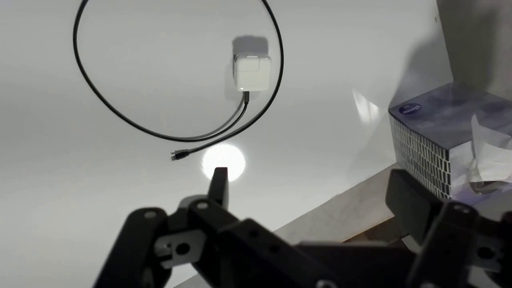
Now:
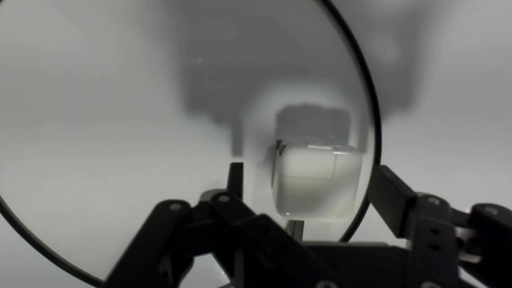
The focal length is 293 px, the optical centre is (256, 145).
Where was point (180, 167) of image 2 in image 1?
[187, 71]
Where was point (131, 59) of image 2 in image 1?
[158, 18]
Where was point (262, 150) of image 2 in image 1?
[227, 60]
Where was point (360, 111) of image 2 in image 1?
[272, 37]
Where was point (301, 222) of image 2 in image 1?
[248, 93]
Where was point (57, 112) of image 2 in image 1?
[124, 47]
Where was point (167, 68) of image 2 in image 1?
[176, 21]
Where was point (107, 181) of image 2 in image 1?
[152, 81]
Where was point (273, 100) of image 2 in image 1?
[229, 34]
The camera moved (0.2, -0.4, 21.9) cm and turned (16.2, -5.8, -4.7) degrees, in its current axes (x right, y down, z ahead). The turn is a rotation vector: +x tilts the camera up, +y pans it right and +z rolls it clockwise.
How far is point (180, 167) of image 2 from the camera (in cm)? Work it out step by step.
Match in image 1: (187, 71)
Lens distortion: small
With the camera's turn undone = (187, 71) rotated by (-16.2, 5.8, 4.7) degrees = (222, 152)
Disparity in x = 222 - 180 = 42 px
Pixels from centre = 222 - 256 = -34 px
Depth = (focal length · move right - pixels from centre · move ahead) / disparity = (293 · 0.2 - (-34) · 21.9) / 42 = (58.6 - (-744.6)) / 42 = 803.2 / 42 = 19.1 cm
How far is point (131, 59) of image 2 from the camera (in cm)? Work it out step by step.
Match in image 1: (158, 18)
Lens distortion: small
With the camera's turn undone = (158, 18) rotated by (-16.2, 5.8, 4.7) degrees = (203, 104)
Disparity in x = 203 - 131 = 72 px
Pixels from centre = 203 - 256 = -53 px
Depth = (focal length · move right - pixels from centre · move ahead) / disparity = (293 · 0.2 - (-53) · 21.9) / 72 = (58.6 - (-1160.7)) / 72 = 1219.3 / 72 = 16.9 cm
